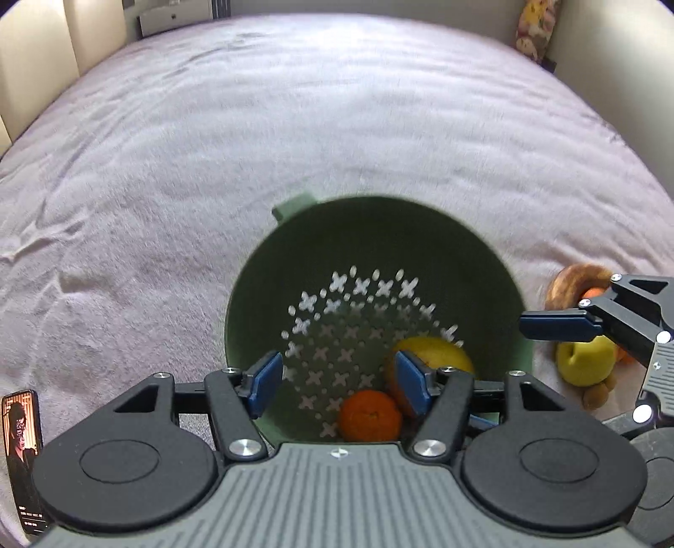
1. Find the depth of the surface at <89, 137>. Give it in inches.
The camera is 18 in from the surface at <89, 137>.
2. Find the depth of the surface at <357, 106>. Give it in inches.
The camera is 19 in from the surface at <357, 106>.
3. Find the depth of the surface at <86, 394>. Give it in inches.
The camera is 8 in from the surface at <86, 394>.
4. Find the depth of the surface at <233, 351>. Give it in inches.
The camera is 7 in from the surface at <233, 351>.
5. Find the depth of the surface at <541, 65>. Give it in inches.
The camera is 64 in from the surface at <541, 65>.
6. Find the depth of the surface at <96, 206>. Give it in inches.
The camera is 13 in from the surface at <96, 206>.
